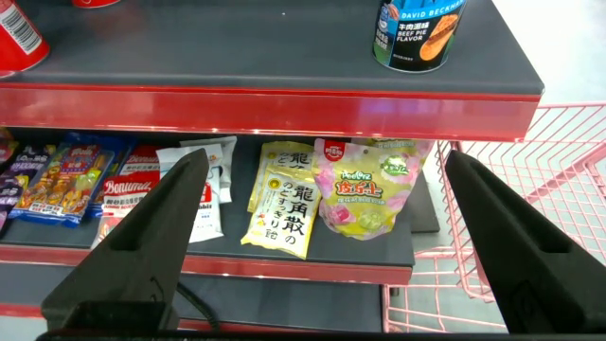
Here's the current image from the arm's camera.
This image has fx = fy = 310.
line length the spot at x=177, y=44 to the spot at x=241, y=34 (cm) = 6
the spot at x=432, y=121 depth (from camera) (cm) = 27
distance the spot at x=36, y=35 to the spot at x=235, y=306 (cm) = 88
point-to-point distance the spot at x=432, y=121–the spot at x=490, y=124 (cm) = 5
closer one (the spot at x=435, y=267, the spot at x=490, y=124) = spot at x=490, y=124
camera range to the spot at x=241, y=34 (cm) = 31
